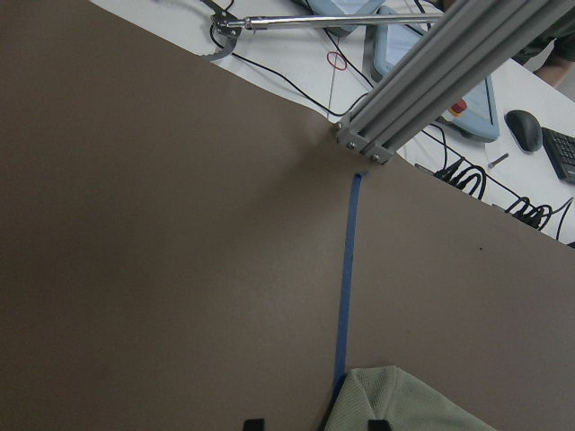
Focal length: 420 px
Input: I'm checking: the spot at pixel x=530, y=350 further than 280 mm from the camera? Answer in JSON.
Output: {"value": true}
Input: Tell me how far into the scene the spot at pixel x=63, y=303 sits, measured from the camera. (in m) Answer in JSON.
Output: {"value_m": 0.266}
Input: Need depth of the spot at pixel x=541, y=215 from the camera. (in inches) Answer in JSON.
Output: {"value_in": 26.3}
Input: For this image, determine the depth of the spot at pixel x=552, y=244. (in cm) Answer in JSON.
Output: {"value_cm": 58.8}
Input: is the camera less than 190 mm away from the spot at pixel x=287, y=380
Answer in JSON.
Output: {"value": false}
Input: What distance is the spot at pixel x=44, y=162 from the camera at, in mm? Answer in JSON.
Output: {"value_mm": 301}
